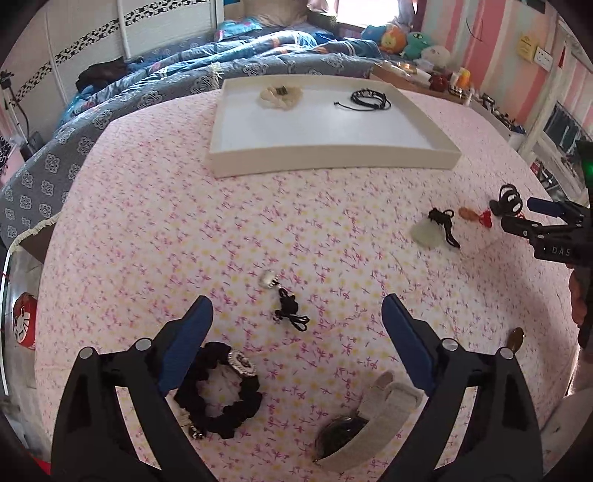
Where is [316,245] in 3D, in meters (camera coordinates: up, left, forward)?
(-0.008, -0.017, 0.194)

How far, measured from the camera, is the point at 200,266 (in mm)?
177

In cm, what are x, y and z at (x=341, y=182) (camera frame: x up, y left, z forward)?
(5.7, -4.9, 23.7)

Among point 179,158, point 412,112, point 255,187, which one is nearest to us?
point 255,187

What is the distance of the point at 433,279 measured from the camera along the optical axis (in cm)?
18.1

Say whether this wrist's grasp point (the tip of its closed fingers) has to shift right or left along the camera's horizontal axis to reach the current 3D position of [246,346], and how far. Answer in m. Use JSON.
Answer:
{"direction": "left", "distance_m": 0.035}

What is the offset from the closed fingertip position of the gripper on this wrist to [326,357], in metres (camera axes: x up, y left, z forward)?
(-0.051, -0.022, 0.014)

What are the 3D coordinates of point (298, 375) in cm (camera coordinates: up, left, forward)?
(-9.6, -0.2, 13.7)

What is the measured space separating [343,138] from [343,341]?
247mm

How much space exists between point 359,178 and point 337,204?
5.1 cm

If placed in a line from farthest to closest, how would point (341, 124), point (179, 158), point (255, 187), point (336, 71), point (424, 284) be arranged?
point (336, 71) → point (341, 124) → point (179, 158) → point (255, 187) → point (424, 284)

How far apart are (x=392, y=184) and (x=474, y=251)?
0.126 metres

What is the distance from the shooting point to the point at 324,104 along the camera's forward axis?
1.110 ft

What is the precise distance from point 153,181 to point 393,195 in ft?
0.906

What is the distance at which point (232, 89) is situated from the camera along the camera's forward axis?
33.9cm

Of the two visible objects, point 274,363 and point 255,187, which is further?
point 255,187

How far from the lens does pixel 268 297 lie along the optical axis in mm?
167

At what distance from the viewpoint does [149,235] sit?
0.616 ft

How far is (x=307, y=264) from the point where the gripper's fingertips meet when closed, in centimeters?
5.5

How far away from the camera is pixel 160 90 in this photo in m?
0.496

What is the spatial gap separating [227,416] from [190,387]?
0.031 m

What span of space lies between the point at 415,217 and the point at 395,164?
7.8cm

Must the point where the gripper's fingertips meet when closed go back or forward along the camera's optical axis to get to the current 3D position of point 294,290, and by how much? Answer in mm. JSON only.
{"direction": "forward", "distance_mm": 41}

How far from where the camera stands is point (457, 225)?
0.719 ft

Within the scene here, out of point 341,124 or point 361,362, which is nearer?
point 361,362

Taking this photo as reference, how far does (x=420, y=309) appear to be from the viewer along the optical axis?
0.545ft

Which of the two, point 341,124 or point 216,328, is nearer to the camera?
point 216,328
